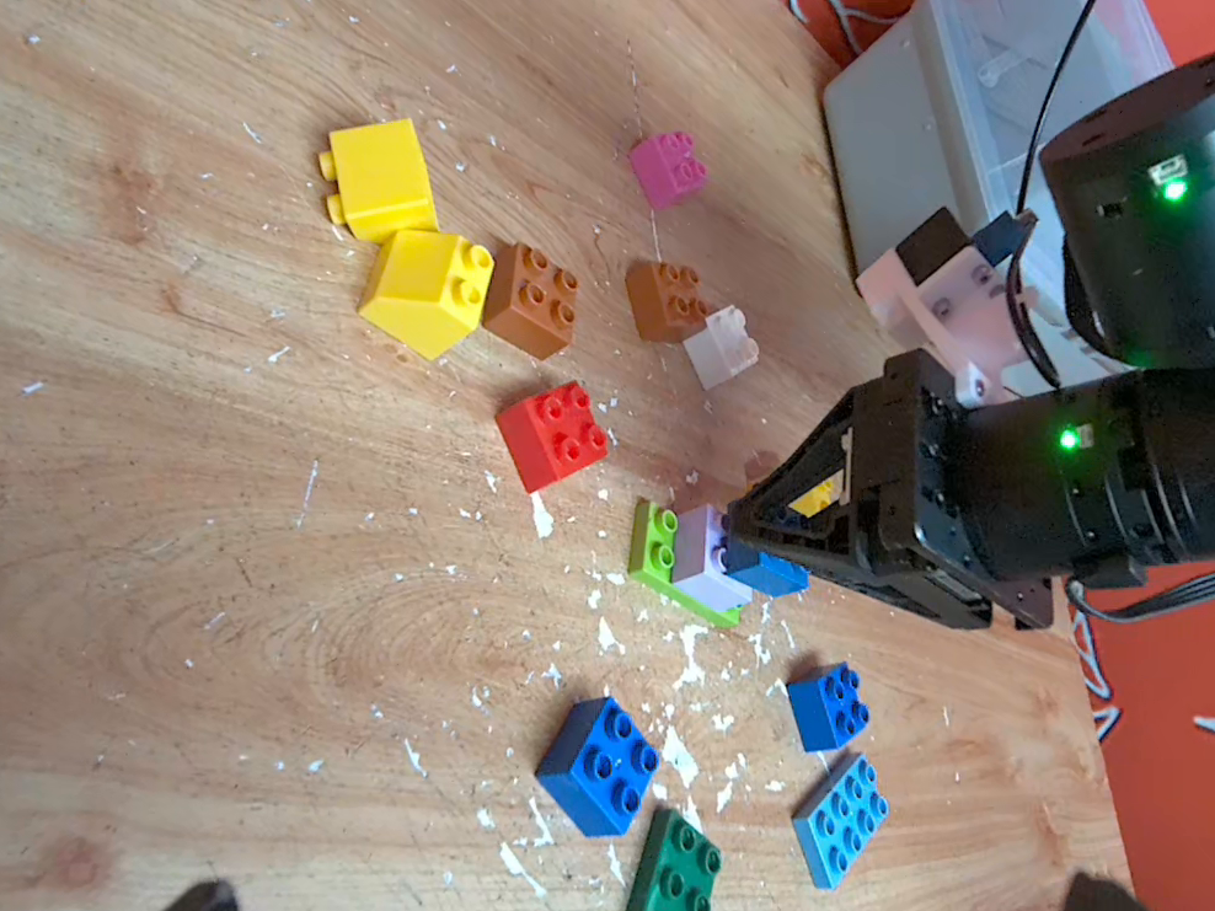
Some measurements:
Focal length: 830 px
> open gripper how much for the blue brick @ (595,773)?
Approx. 3.6 centimeters
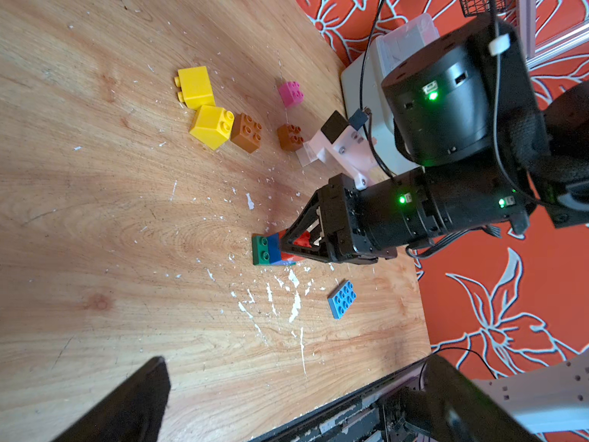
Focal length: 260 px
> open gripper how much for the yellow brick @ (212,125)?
Approx. 4.0 centimeters
